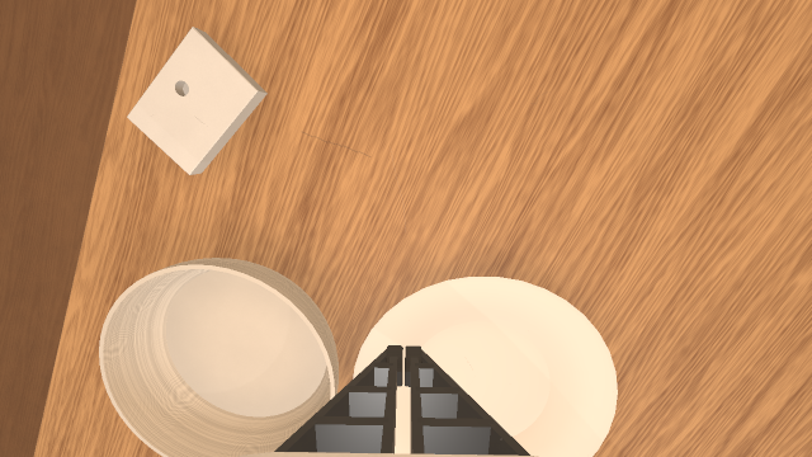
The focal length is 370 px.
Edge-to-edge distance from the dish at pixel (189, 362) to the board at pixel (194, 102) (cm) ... 4.9
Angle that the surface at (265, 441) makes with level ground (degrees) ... 68
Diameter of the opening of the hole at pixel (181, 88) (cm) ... 0.8
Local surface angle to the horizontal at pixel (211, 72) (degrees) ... 0
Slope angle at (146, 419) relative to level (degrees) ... 84
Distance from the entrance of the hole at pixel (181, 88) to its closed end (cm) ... 0.7
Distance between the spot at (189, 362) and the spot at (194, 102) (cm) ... 17.3
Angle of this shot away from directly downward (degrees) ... 14
